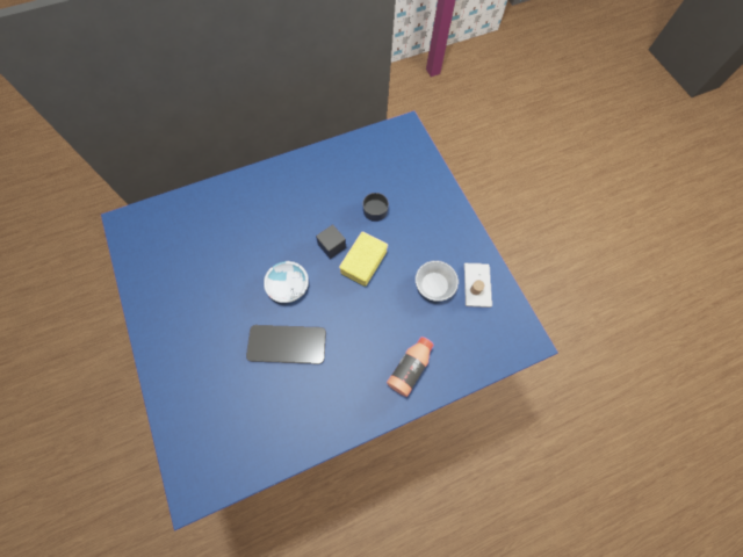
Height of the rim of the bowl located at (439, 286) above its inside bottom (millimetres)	26
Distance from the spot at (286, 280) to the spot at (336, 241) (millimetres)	133
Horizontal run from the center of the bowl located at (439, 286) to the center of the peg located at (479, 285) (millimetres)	85
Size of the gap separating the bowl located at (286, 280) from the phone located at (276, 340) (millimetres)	47
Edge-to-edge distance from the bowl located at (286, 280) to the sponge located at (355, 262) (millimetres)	69
